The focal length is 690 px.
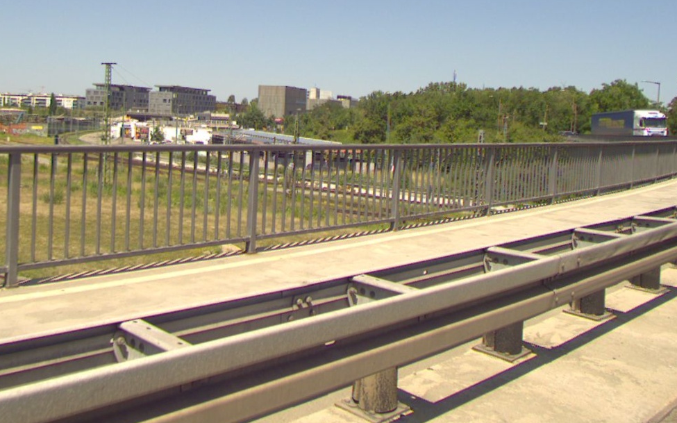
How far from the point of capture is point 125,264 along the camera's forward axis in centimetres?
4057

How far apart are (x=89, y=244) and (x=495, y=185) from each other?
40.5 m

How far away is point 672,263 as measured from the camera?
7478 mm

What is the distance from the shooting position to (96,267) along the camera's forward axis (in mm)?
39104

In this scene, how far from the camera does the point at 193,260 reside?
43153 millimetres

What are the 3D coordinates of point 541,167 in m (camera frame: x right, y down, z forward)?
(3.15, -0.71, 11.52)

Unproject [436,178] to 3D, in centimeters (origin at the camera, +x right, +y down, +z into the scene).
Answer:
(119, -40, 889)

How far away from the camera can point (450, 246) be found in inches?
298

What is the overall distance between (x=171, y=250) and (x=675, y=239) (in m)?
42.4

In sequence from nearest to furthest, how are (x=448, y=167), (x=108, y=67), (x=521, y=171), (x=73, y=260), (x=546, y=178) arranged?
(x=448, y=167)
(x=521, y=171)
(x=546, y=178)
(x=73, y=260)
(x=108, y=67)

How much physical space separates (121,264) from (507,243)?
35789mm

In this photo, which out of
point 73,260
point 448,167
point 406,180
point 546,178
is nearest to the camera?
point 406,180

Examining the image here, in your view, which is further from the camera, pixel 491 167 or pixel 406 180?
pixel 491 167

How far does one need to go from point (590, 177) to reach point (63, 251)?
119ft

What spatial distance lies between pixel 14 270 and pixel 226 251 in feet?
44.0

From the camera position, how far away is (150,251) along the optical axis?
1769 inches

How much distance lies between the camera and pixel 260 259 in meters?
45.5

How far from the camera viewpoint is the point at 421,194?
28.5ft

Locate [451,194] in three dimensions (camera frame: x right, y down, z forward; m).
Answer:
(1.41, -0.22, 9.20)

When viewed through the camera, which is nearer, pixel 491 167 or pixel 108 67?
pixel 491 167

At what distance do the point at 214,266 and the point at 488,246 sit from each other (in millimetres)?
35707

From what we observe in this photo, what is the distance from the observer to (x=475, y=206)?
9750 millimetres

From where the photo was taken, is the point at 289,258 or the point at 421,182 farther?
the point at 289,258
